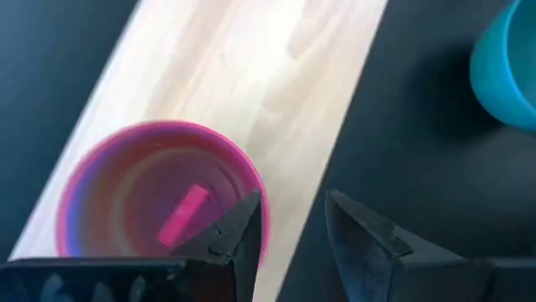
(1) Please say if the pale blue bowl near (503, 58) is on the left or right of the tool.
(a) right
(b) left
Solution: a
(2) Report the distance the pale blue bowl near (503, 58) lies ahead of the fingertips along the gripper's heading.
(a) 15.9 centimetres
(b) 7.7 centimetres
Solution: a
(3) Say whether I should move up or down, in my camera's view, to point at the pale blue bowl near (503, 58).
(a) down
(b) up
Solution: b
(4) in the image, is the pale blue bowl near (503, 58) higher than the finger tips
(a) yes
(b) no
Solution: a
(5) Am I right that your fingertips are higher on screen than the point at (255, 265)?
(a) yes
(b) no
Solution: a
